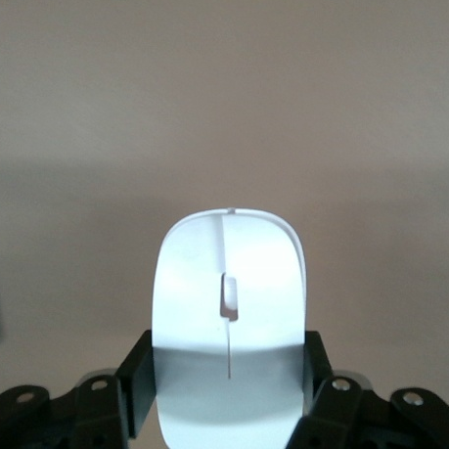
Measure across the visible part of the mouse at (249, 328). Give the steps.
Physical size ≈ 5.7 cm
Endpoints: (152, 328), (304, 328)
Size in pixels = 304 - 152 = 152 px
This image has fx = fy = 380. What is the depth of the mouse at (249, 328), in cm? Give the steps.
Distance from the camera = focal length * physical size / size in pixels = 380 * 5.7 / 152 = 14.2 cm
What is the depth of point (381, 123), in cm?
27.9
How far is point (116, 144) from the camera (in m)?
0.29
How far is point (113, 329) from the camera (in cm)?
31.6
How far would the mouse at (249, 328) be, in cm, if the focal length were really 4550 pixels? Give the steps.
Distance from the camera = focal length * physical size / size in pixels = 4550 * 5.7 / 152 = 170.6 cm
